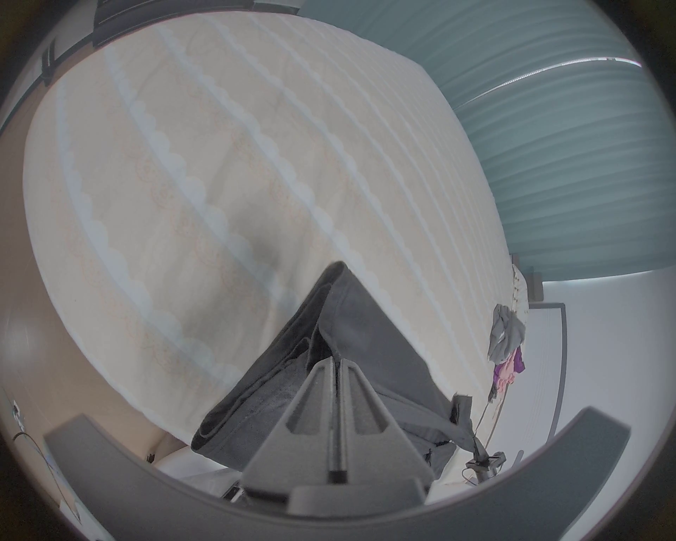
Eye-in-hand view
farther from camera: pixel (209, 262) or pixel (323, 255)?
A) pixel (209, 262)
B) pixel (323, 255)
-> B)
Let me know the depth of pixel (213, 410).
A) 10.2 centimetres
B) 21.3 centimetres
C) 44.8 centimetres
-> A)
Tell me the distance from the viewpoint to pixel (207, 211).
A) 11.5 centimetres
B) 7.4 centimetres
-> A)
